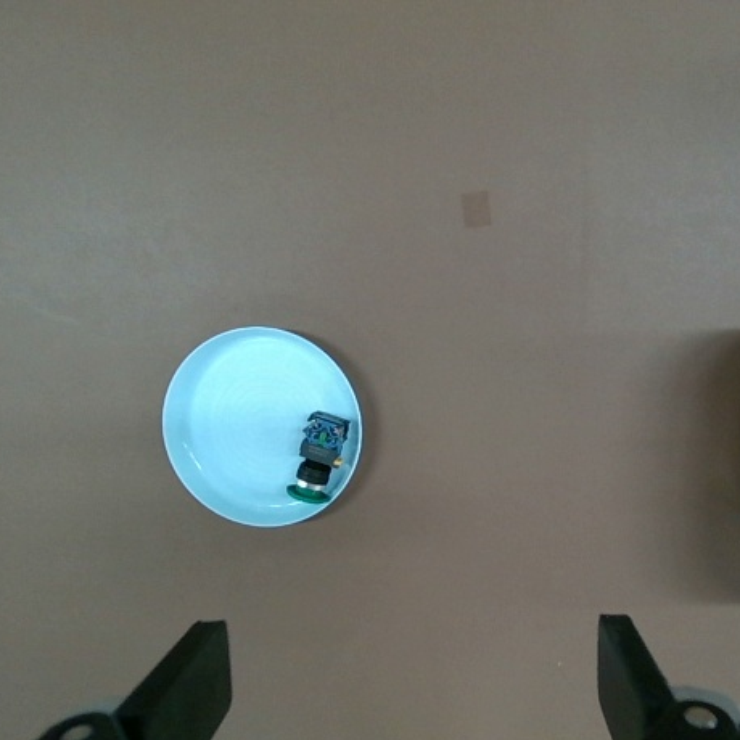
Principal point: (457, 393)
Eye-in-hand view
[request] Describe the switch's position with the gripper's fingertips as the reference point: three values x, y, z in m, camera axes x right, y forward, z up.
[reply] (-0.110, 0.386, 0.004)
